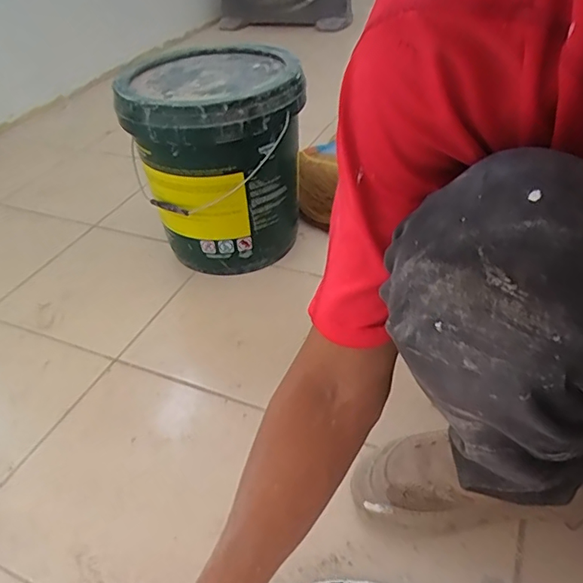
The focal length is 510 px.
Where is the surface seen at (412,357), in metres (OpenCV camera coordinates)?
(0.060, 0.033, 0.256)

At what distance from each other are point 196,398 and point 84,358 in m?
0.214

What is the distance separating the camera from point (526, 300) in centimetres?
20.2

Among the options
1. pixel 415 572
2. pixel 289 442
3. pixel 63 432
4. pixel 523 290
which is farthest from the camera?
pixel 63 432

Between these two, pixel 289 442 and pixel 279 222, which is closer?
pixel 289 442

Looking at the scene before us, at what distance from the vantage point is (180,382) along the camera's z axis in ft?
2.519

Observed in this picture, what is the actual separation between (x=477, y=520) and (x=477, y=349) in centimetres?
45.0

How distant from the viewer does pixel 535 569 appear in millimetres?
540

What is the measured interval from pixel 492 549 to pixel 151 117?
699mm

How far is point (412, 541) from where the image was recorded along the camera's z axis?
0.564 metres

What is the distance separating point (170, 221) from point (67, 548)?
521 millimetres

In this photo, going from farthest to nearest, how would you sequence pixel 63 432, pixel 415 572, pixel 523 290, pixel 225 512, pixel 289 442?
pixel 63 432
pixel 225 512
pixel 415 572
pixel 289 442
pixel 523 290

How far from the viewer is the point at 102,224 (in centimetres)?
112.8

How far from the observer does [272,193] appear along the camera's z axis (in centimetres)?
87.2

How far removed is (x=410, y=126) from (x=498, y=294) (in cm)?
11.3

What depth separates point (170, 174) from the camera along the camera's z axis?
32.10 inches

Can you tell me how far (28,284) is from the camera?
0.993 metres

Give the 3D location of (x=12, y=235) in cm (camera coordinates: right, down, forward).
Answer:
(-62.9, -12.7, 115.6)

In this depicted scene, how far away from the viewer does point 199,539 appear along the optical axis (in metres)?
0.586

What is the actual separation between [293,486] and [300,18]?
2199 mm

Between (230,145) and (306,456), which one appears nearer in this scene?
(306,456)

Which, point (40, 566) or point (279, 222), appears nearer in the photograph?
point (40, 566)

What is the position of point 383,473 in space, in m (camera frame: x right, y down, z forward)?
(0.106, 0.209, 0.590)
